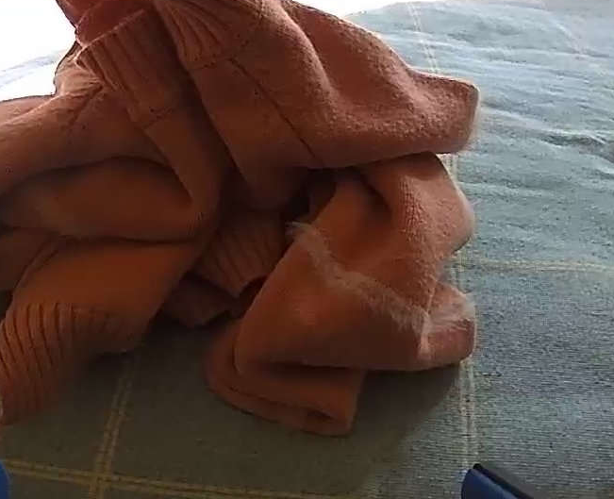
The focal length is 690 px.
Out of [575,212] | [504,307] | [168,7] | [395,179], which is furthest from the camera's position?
[575,212]

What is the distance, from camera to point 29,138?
11.27 inches

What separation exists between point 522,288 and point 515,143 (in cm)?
13.8

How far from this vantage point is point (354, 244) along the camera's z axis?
0.962 feet

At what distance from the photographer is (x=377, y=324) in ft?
0.92

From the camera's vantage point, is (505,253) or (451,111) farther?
(505,253)

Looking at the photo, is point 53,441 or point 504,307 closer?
point 53,441

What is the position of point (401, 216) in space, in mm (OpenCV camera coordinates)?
(40, -14, 295)

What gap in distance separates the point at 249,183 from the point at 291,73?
2.09 inches

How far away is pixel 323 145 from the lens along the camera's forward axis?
0.29 metres

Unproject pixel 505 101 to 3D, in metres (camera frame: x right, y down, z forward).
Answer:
(0.150, -0.113, 0.511)

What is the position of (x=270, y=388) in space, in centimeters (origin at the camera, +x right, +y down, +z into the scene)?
(-1.5, 5.8, 29.0)

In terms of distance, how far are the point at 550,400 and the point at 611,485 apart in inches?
2.04

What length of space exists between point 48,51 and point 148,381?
1.427 feet

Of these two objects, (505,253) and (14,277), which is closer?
(14,277)

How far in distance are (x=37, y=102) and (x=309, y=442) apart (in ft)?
0.67

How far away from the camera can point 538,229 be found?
40.4 cm

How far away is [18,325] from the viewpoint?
28.3 centimetres

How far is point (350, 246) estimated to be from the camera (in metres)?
0.29

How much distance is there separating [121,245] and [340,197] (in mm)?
100

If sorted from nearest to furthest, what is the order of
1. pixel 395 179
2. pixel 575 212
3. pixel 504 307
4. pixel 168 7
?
pixel 168 7
pixel 395 179
pixel 504 307
pixel 575 212

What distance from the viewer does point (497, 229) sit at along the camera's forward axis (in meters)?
0.40

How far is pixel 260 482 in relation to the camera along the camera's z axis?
11.45 inches
